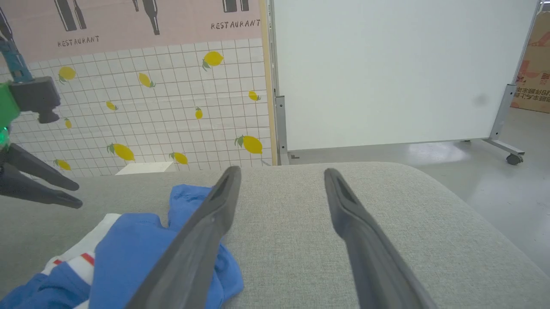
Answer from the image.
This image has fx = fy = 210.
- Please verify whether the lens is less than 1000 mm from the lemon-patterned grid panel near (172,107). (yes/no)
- yes
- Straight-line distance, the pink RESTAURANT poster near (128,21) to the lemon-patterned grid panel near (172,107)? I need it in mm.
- They're about 327 mm apart.
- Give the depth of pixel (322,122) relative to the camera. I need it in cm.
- I'd say 108.0 cm.
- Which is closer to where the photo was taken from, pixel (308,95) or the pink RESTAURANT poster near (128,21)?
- The pink RESTAURANT poster near (128,21) is in front.
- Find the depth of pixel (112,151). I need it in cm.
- 95.5 cm or so.
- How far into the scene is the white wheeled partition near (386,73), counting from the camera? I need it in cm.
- Looks like 97.4 cm.
